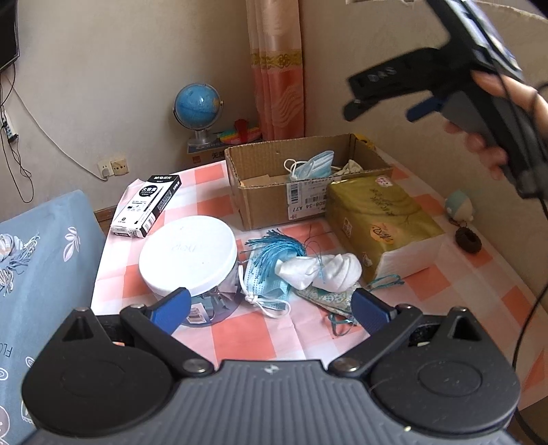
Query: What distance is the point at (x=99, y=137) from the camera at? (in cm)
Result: 101.4
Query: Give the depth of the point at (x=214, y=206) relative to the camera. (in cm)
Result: 40.0
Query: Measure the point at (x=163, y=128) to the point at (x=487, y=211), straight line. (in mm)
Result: 1293
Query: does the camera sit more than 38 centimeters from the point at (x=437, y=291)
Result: no
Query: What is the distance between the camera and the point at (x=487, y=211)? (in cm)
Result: 29.4
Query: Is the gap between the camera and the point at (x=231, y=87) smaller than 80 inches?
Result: yes
